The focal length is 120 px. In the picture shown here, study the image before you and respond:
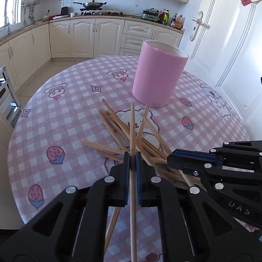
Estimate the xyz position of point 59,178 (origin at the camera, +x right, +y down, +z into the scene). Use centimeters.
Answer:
(-8.7, 5.9, 12.8)

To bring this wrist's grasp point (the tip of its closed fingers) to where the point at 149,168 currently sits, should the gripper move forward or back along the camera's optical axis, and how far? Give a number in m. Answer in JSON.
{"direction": "back", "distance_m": 0.036}

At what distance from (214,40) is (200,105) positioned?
1.687 feet

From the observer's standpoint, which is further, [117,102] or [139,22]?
[139,22]

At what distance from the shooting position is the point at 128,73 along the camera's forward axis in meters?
0.283

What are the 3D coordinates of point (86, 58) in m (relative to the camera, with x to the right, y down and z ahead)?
(-0.701, -1.118, 1.602)

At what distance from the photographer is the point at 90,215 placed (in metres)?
0.049

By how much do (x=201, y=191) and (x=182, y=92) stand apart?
26.6cm

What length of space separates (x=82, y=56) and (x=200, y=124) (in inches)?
78.18

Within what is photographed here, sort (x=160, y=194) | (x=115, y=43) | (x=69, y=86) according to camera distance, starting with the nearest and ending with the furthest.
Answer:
(x=160, y=194) → (x=69, y=86) → (x=115, y=43)

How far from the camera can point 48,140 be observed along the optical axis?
0.151 m

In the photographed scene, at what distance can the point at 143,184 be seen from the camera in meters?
0.077

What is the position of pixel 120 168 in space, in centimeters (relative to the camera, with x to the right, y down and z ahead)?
(-0.9, 3.0, 9.7)

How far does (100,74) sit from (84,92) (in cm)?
7.3

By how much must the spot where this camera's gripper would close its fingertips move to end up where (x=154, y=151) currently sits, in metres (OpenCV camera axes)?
(0.030, 0.001, 0.033)

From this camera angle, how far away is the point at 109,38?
1.345 metres

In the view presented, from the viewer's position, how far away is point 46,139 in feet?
0.499

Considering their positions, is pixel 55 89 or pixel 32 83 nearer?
pixel 55 89

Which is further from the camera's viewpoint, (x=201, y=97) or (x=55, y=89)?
(x=201, y=97)

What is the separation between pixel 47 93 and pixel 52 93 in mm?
12

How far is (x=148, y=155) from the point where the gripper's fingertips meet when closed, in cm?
3.1

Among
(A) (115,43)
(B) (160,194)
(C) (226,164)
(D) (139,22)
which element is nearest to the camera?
(B) (160,194)

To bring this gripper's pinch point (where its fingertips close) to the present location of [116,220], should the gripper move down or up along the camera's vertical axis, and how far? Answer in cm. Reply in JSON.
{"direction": "down", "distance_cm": 6.8}

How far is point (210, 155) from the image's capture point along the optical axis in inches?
4.16

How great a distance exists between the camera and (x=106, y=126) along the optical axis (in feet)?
0.587

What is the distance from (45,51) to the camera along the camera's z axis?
4.187 ft

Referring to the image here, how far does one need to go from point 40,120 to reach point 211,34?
81.9cm
